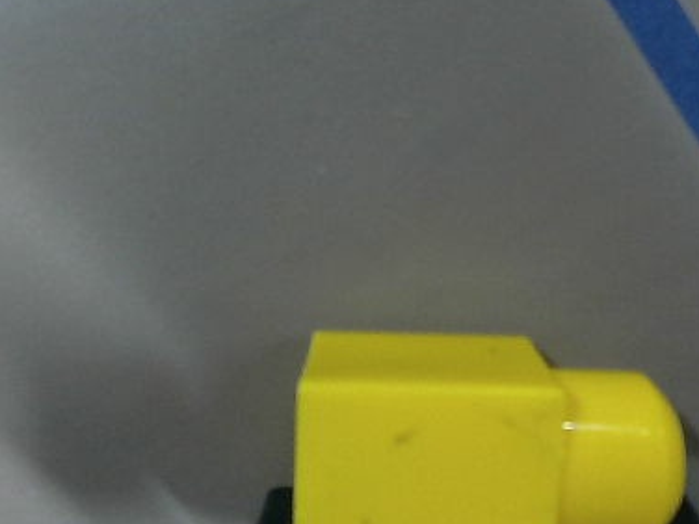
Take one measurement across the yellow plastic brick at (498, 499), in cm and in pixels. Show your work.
Real span ≈ 5.6 cm
Endpoints: (294, 495), (681, 503)
Span in the image = √((681 − 294)² + (503 − 495)²) = 387 px
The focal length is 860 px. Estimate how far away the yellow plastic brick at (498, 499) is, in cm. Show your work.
Distance from the camera = focal length × real span / span in the image = 860 × 5.6 / 387 = 12.4 cm
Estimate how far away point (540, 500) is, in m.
0.117
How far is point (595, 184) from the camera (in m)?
0.151
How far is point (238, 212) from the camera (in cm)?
14.9
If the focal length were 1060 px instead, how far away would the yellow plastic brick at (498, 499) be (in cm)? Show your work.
Distance from the camera = focal length × real span / span in the image = 1060 × 5.6 / 387 = 15.3 cm
